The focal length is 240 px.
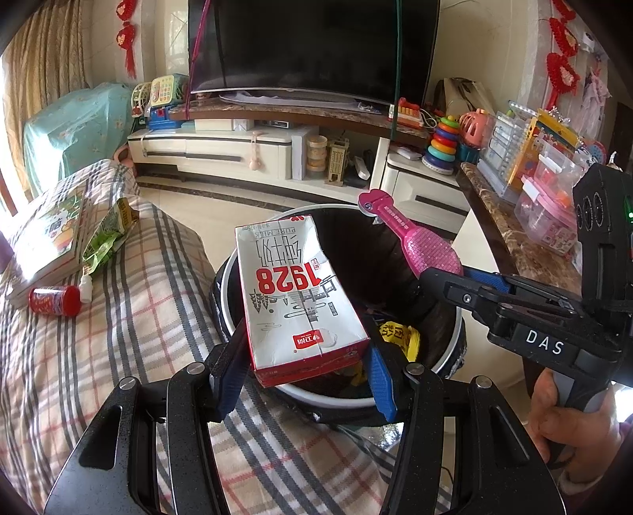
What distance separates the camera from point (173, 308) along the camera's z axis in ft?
0.595

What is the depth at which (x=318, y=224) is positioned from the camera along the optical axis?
26.6 cm

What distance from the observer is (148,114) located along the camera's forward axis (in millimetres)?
1093

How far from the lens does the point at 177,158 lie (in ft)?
3.768

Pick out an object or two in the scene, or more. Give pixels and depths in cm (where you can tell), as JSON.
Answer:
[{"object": "small red can", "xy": [55, 301]}, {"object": "plaid-covered bed", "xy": [131, 317], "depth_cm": 17.3}, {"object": "book", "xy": [52, 234]}, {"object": "green snack bag", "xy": [105, 240], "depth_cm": 21.5}, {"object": "black-lined trash bin", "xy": [447, 359], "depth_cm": 14.0}]

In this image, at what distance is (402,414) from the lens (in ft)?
0.201

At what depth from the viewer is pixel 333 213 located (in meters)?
0.260

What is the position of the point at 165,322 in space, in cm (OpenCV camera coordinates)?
(-11.4, 5.1, 17.3)

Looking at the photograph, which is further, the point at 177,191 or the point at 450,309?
the point at 177,191

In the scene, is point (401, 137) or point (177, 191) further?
point (177, 191)

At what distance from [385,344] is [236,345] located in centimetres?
5.9

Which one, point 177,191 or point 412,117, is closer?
point 412,117

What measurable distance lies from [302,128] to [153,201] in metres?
0.891

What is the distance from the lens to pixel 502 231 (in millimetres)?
379

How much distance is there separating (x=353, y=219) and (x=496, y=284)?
16.4cm

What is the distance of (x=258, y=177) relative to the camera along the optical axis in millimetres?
1099

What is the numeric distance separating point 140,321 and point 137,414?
0.498 ft

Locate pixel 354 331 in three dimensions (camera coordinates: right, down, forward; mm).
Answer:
(20, 28, 93)
